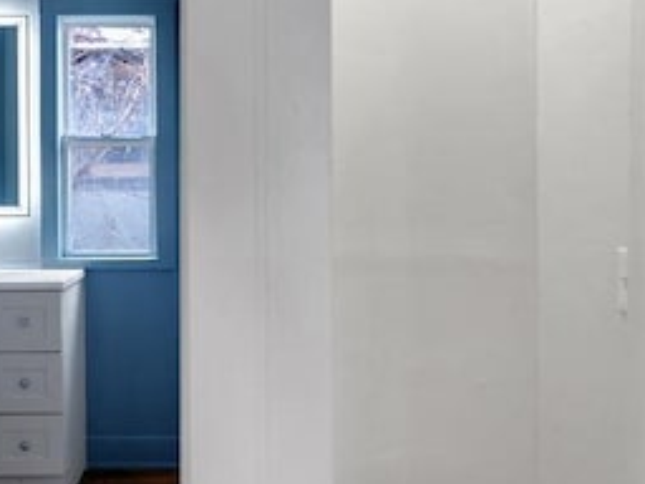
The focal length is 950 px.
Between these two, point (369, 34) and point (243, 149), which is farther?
point (369, 34)

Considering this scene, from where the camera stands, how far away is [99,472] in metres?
4.18

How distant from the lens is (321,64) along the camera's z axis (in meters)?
1.73

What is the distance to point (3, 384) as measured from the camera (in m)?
3.65

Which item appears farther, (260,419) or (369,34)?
(369,34)

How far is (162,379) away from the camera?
424cm

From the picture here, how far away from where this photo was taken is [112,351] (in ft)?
13.8

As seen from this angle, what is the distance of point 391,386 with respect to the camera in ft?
7.74

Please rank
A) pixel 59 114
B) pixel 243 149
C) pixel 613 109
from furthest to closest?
pixel 59 114
pixel 613 109
pixel 243 149

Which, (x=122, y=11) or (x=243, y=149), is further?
(x=122, y=11)

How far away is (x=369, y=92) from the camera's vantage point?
7.61 ft

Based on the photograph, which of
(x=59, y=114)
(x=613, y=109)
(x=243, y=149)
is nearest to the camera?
(x=243, y=149)

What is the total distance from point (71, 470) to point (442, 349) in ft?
6.81

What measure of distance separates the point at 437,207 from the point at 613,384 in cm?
57

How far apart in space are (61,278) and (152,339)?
0.63 m

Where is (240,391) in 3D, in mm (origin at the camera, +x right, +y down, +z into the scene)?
(-152, 270, 1728)

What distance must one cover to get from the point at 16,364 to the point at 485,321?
2050mm

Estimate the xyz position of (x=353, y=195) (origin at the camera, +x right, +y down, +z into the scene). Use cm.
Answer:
(7, -12, 233)

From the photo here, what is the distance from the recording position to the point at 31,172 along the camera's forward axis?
4172mm

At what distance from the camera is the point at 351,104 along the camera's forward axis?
7.61 ft

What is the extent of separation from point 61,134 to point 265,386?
2.76 m

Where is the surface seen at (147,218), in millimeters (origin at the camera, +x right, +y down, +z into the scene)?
(-799, -109, 4242)

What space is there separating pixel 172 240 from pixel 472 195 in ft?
6.94
